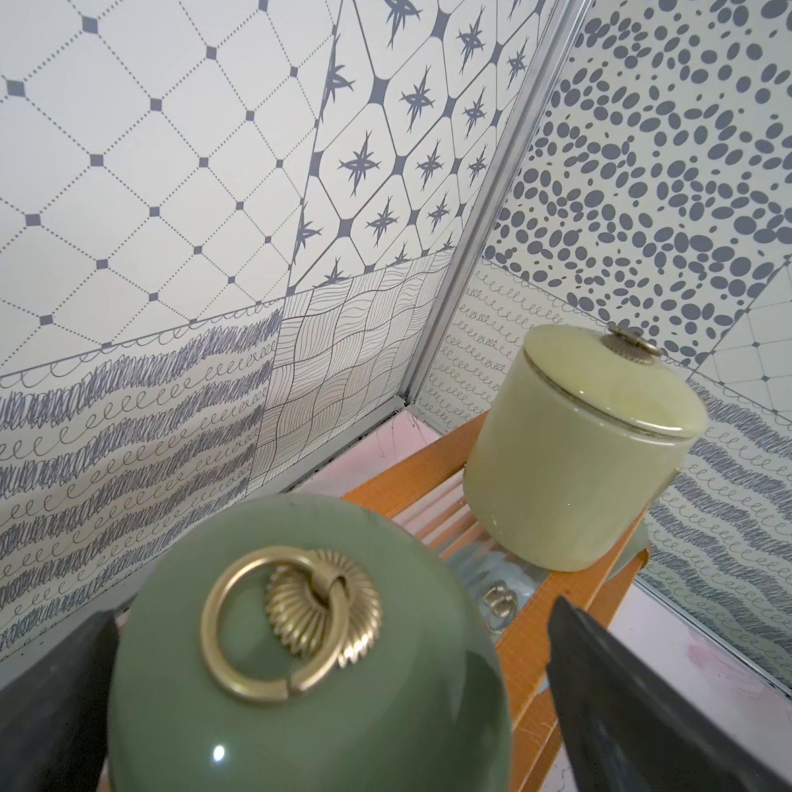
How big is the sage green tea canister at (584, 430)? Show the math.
Actual size ≈ 10.7 cm
Opposite edges: (511, 551), (642, 338)
Size in pixels = √((642 − 511)² + (551 − 338)²) = 250 px
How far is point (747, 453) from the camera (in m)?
0.561
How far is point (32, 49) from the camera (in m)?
0.193
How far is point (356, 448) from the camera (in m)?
0.681
